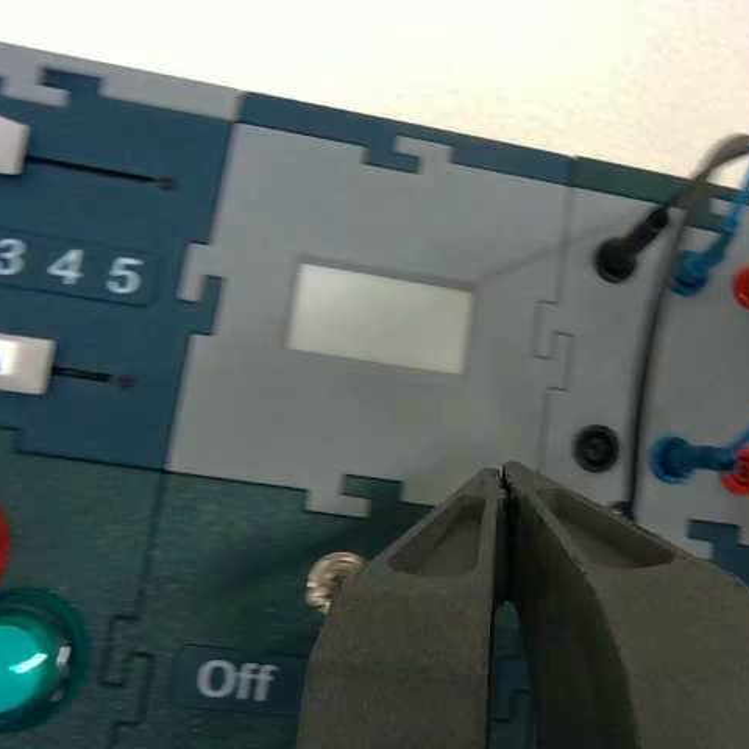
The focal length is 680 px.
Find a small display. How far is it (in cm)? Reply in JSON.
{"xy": [379, 319], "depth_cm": 18.4}
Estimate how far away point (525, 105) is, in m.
0.284
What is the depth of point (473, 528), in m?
0.104
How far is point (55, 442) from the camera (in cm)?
16.7
